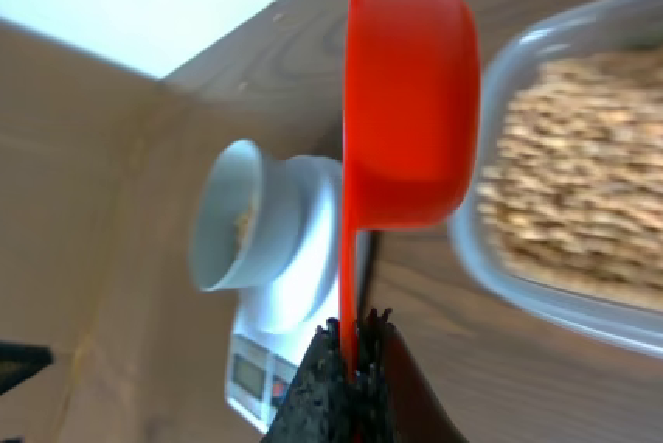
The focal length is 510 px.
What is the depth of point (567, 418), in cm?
22.7
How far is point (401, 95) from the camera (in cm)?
9.5
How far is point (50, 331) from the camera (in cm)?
100.3
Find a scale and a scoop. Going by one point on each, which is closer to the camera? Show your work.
Scale: at (283, 306), depth ≈ 37.6 cm
Scoop: at (412, 48), depth ≈ 9.7 cm
Comparison: 9.7 < 37.6
Answer: scoop
